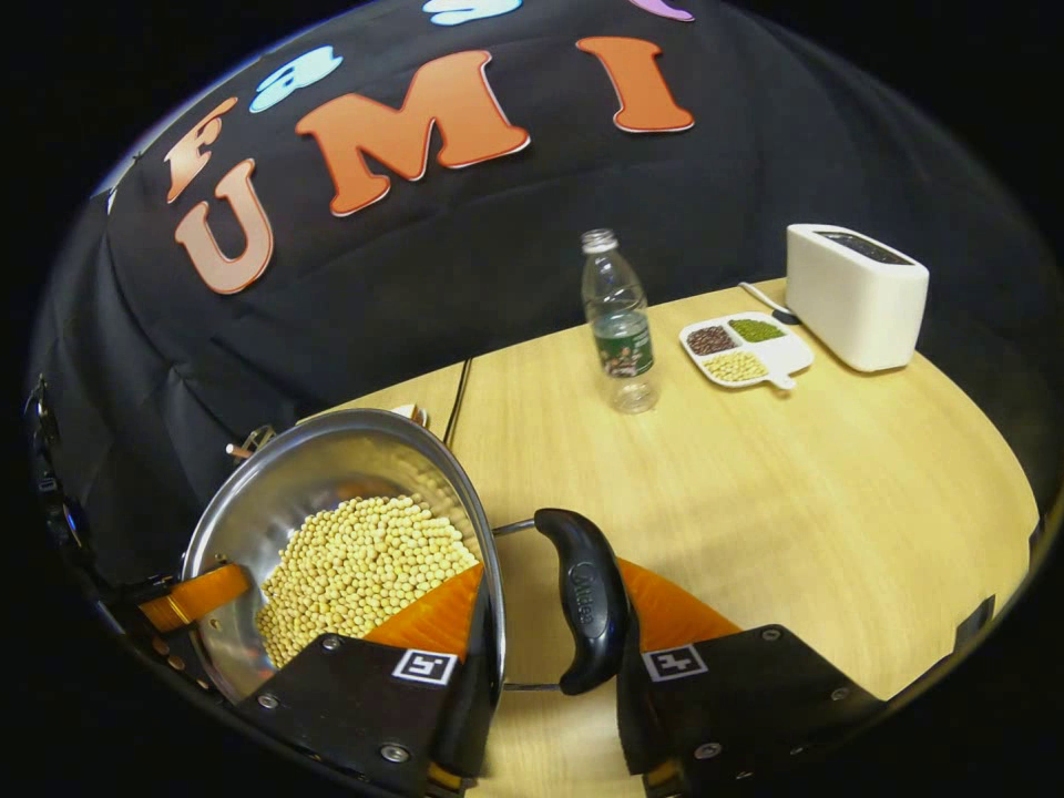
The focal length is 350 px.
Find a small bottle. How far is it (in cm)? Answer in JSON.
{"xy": [613, 295], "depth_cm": 29.1}
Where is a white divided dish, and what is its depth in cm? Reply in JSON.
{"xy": [786, 356], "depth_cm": 34.8}
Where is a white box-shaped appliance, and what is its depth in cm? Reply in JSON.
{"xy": [830, 300], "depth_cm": 30.1}
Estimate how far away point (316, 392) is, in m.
0.644
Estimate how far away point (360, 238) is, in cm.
46.0
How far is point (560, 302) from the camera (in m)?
0.603
